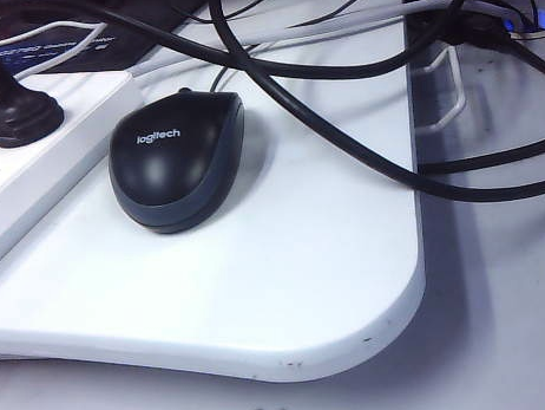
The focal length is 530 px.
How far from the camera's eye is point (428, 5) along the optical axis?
1.262ft

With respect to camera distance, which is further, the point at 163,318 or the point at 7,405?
the point at 7,405

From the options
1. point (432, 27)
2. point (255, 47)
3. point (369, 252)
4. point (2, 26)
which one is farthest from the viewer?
point (2, 26)

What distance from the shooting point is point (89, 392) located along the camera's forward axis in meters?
0.249

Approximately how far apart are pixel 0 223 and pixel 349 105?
180mm

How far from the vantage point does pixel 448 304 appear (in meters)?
0.241

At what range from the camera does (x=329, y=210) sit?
0.225 m

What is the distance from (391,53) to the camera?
345 millimetres

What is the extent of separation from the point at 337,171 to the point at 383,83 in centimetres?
8.9

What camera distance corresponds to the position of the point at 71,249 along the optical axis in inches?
9.73

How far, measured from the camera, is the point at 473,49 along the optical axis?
451 millimetres

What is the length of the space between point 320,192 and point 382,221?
1.42 inches

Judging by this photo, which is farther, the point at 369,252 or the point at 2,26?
the point at 2,26

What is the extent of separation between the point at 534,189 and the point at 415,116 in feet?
0.466

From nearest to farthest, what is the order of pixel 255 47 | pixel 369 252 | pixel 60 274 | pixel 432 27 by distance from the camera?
pixel 369 252, pixel 60 274, pixel 432 27, pixel 255 47

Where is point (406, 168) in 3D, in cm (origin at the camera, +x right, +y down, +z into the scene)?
(5.6, -1.5, 22.1)

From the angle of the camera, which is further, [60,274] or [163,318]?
[60,274]

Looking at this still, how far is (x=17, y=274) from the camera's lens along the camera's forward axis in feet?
0.793

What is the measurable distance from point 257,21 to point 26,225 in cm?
27.1

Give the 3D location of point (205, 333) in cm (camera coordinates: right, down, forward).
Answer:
(-2.3, 4.5, 19.0)

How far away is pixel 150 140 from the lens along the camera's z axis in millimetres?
247

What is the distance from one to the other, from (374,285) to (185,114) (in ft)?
0.415

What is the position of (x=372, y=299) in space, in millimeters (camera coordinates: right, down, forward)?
(34, 33, 182)
